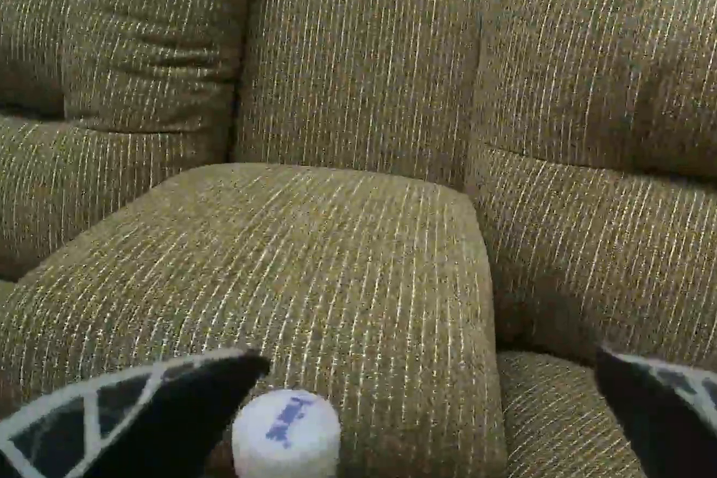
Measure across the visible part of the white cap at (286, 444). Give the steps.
Physical size ≈ 3.4 cm
Edges: (232, 444), (338, 444)
Size in pixels = 338 − 232 = 106 px
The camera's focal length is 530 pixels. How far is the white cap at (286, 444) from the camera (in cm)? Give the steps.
Depth = focal length × physical size ÷ size in pixels = 530 × 3.4 ÷ 106 = 17.0 cm
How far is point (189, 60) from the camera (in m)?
0.563
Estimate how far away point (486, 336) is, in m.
0.323
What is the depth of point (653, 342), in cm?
49.0
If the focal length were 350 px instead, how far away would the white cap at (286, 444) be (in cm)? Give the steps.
Depth = focal length × physical size ÷ size in pixels = 350 × 3.4 ÷ 106 = 11.2 cm
